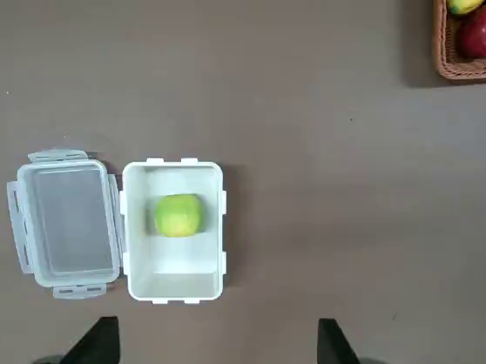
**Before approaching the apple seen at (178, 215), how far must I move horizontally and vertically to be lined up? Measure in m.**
left by 0.091, then up by 0.002

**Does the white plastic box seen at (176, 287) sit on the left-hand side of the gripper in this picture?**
yes

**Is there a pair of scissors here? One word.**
No

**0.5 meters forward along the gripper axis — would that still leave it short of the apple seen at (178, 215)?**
no

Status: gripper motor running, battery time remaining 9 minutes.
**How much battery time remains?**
9 minutes

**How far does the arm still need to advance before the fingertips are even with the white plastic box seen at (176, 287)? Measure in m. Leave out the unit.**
0.406

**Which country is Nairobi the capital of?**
Kenya

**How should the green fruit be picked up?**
Grip it gently around its sides and lift it straight up so it doesn't bruise.

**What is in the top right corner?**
It is a brown woven basket with fruit in it.

